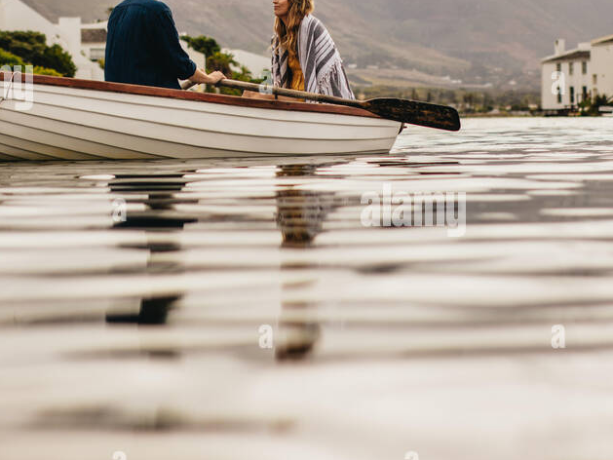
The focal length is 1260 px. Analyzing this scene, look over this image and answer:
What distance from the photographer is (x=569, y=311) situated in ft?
12.6

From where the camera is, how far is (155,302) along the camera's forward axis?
4.19 m

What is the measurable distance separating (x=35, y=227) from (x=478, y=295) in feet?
11.2

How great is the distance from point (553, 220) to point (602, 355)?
3842 millimetres

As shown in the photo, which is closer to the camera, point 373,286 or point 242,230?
point 373,286

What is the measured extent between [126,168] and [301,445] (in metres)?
11.0

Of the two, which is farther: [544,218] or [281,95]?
[281,95]

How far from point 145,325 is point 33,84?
9762 millimetres

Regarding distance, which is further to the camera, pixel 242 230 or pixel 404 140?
pixel 404 140

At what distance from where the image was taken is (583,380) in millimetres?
2856

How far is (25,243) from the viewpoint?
6178 mm

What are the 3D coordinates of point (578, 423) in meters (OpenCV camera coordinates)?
(0.55, 0.39, 2.50)

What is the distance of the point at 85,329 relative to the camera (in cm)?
370

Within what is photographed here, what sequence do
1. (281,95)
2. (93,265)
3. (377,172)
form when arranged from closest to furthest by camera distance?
(93,265), (377,172), (281,95)

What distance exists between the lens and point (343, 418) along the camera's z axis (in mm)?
2595

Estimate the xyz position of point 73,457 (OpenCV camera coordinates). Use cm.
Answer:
(-43, 42, 236)

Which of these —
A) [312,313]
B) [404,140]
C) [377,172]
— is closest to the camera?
[312,313]

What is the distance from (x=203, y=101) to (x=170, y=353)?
33.7 ft

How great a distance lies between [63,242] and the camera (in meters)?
6.16

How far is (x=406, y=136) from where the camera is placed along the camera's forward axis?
2545 cm

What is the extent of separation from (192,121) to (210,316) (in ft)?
32.6

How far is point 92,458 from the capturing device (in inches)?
92.4

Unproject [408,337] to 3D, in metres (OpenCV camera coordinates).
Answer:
(0.28, 0.30, 3.48)
